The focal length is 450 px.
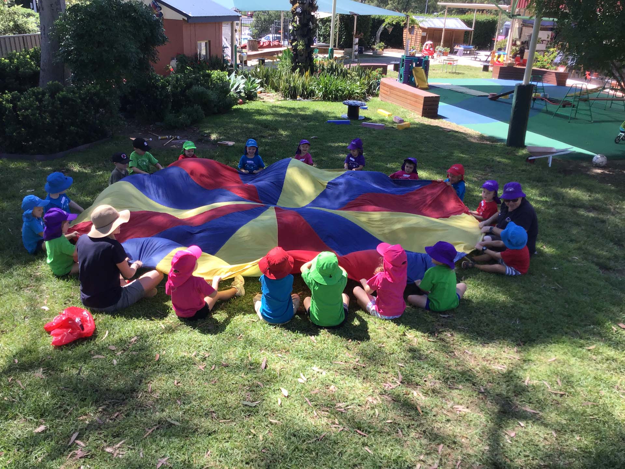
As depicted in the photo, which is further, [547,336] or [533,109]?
[533,109]

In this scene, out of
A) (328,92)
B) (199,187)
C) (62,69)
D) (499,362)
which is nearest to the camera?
(499,362)

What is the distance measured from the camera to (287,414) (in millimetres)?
3570

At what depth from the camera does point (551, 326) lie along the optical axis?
4.75 meters

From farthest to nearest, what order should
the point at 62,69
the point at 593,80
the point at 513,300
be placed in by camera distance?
the point at 593,80 > the point at 62,69 > the point at 513,300

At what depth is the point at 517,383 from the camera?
397cm

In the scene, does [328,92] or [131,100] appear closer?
[131,100]

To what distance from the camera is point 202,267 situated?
5125 mm

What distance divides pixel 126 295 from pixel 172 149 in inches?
236

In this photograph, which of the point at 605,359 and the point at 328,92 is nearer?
the point at 605,359

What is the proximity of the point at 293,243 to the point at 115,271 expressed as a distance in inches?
79.8

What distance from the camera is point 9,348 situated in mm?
4098

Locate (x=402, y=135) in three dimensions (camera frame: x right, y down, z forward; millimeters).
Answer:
(2328, -2537, 11656)

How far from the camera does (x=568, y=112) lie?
15.8m

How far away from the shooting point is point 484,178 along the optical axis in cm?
896

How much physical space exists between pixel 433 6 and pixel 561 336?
74900mm

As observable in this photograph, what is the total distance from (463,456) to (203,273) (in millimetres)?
3148

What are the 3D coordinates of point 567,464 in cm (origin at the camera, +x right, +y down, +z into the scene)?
(182, 165, 324)

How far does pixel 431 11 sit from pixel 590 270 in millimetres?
71951

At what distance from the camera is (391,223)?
19.9 ft

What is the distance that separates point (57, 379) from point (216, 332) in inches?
55.2

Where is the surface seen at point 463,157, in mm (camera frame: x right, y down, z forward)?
(3403, -1744, 10203)

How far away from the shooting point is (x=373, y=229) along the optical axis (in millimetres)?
5945
